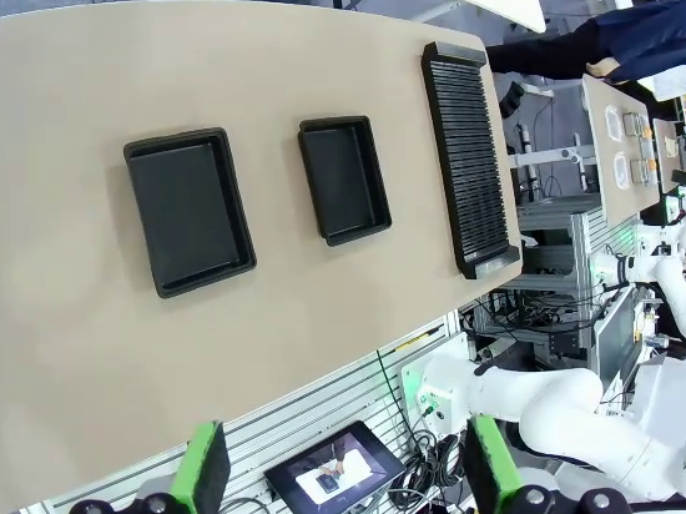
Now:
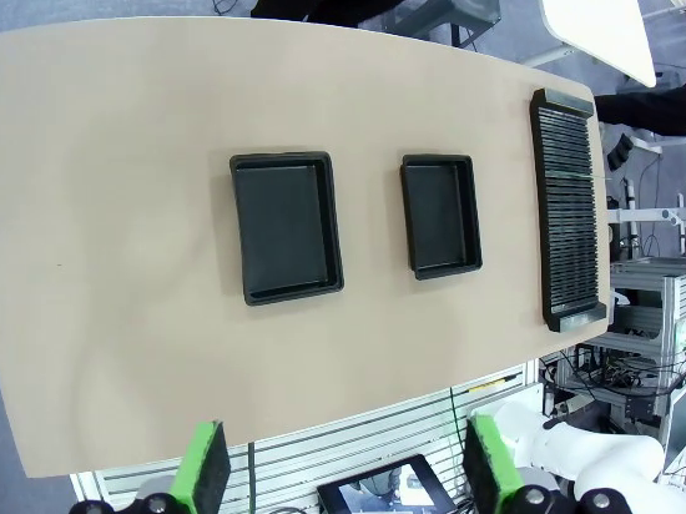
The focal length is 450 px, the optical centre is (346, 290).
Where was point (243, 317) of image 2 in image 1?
[159, 312]
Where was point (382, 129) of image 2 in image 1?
[275, 98]
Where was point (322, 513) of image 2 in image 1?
[274, 497]
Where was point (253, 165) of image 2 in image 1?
[148, 151]
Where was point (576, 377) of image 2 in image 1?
[495, 321]
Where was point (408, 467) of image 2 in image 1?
[350, 435]
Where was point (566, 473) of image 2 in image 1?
[507, 416]
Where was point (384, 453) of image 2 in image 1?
[324, 426]
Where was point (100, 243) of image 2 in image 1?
[2, 258]
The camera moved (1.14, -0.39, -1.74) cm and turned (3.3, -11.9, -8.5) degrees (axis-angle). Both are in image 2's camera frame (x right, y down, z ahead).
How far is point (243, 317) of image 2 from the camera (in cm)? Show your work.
Same point in image 1: (159, 312)
Lens distortion: too large to triangulate
Depth by eye: about 58.7 cm
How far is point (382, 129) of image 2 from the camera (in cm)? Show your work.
Same point in image 1: (275, 98)
Lens distortion: too large to triangulate
Depth by eye: about 65.5 cm
